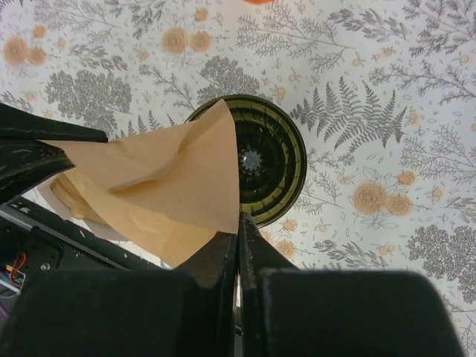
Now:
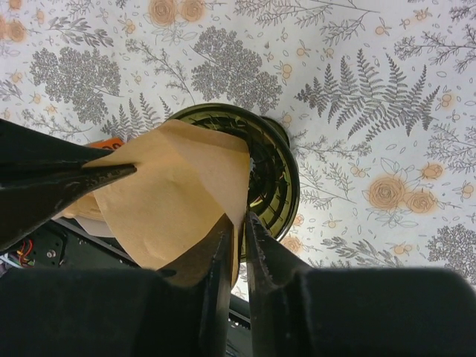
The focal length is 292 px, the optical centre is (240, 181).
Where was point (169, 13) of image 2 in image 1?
[179, 44]
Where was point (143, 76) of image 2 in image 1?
[153, 96]
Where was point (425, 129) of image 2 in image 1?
[398, 141]
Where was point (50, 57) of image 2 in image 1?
[67, 78]
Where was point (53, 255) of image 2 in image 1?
[47, 268]
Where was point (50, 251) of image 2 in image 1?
[44, 264]
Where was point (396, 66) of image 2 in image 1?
[371, 90]
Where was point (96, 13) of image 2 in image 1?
[114, 42]
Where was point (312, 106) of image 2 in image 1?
[302, 123]
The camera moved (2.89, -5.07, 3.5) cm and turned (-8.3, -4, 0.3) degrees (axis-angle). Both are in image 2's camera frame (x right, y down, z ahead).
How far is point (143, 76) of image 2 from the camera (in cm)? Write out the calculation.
Match in image 1: (153, 96)
Lens distortion: small
With the camera's turn undone = (153, 96) rotated by (8.3, 4, -0.3) degrees = (170, 50)
Parallax in x = 170 − 143 = 27 px
Pixels from centre = 170 − 240 = -70 px
Depth = (focal length × move right − pixels from centre × move ahead) / parallax = (292 × 2.89 − (-70) × 3.5) / 27 = (843.88 − (-245)) / 27 = 1088.88 / 27 = 40.3 cm
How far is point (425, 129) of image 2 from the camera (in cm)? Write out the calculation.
Match in image 1: (398, 141)
Lens distortion: small
With the camera's turn undone = (398, 141) rotated by (8.3, 4, -0.3) degrees = (431, 93)
Parallax in y = 93 − 129 = -36 px
Pixels from centre = 93 − 181 = -88 px
Depth = (focal length × move down − pixels from centre × move ahead) / parallax = (292 × (-5.07) − (-88) × 3.5) / (-36) = (-1480.44 − (-308)) / (-36) = -1172.44 / (-36) = 32.6 cm
